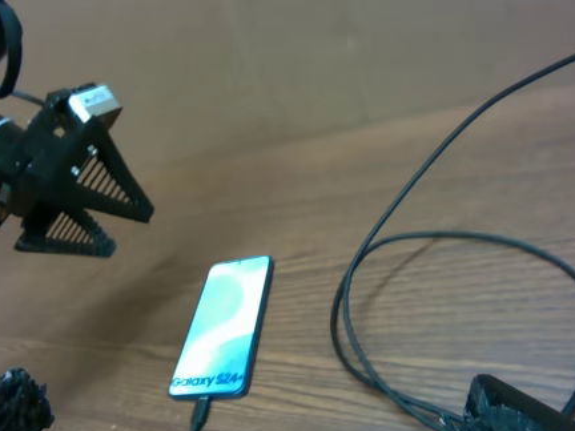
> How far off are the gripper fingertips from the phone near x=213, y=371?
Looks like 28.7 cm.
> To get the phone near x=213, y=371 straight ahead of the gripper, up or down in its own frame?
Move the gripper down.
